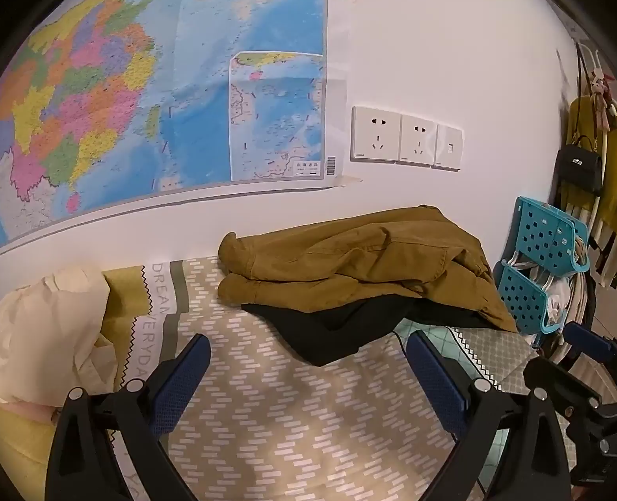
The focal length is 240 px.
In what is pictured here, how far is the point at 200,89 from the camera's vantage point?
0.242 m

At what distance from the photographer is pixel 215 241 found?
35.3cm

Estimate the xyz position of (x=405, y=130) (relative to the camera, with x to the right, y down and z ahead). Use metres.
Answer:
(0.157, -0.199, 0.340)

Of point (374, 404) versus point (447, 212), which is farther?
point (447, 212)

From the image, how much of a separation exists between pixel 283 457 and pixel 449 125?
53.6cm

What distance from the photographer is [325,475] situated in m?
0.140

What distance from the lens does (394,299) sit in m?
0.284

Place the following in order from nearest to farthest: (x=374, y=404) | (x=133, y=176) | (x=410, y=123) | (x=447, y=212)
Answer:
(x=374, y=404) → (x=133, y=176) → (x=410, y=123) → (x=447, y=212)

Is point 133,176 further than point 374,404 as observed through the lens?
Yes

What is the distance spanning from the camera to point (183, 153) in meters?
0.279

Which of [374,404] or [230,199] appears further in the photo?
[230,199]

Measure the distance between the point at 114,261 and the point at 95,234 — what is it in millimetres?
58

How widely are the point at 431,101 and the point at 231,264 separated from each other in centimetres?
41.9

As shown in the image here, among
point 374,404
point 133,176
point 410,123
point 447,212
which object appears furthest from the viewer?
point 447,212

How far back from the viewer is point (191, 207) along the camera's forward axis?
31.9 centimetres

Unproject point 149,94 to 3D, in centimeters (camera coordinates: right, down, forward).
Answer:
(-20.6, -21.2, 22.1)

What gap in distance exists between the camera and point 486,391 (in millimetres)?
56

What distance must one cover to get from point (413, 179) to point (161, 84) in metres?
0.420

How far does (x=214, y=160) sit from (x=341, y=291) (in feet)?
0.797

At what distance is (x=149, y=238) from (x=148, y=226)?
1.9 centimetres

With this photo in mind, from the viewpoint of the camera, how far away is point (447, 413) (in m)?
0.062

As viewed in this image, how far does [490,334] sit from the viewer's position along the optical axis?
0.887 ft

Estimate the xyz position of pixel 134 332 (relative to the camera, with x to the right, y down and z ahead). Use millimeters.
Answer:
(-245, 110, 264)
